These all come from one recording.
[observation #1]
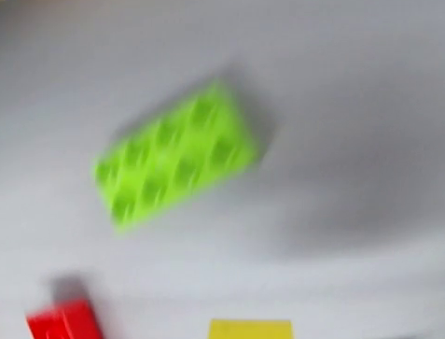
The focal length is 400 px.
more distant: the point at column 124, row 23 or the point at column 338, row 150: point at column 124, row 23
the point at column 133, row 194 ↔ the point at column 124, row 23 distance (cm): 8
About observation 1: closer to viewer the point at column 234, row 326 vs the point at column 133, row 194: point at column 234, row 326
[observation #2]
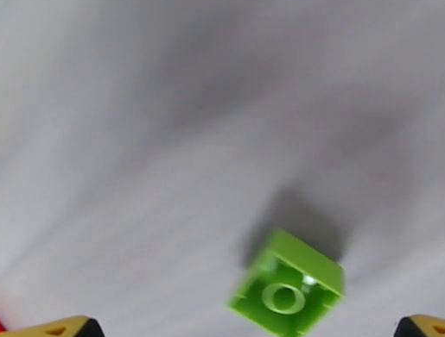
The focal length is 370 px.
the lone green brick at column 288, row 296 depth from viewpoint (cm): 13
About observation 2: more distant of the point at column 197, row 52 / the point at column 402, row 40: point at column 197, row 52
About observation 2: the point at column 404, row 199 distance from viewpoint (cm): 12
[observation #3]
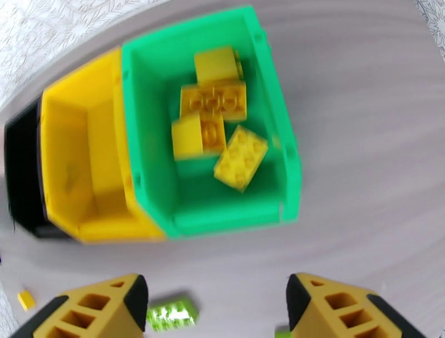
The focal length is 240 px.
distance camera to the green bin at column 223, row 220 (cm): 19
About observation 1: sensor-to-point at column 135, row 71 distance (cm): 17
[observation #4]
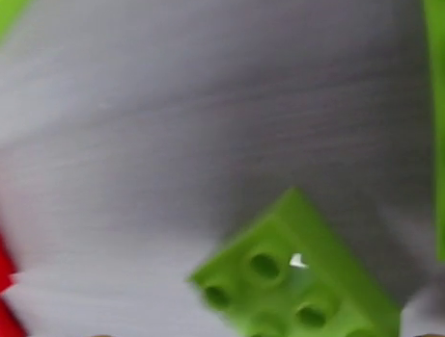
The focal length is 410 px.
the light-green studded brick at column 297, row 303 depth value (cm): 9
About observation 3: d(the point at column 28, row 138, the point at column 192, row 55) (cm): 28
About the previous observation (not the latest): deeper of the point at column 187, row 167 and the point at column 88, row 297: point at column 187, row 167
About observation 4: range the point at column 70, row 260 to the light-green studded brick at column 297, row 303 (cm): 10
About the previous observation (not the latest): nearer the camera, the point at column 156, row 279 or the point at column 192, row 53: point at column 192, row 53
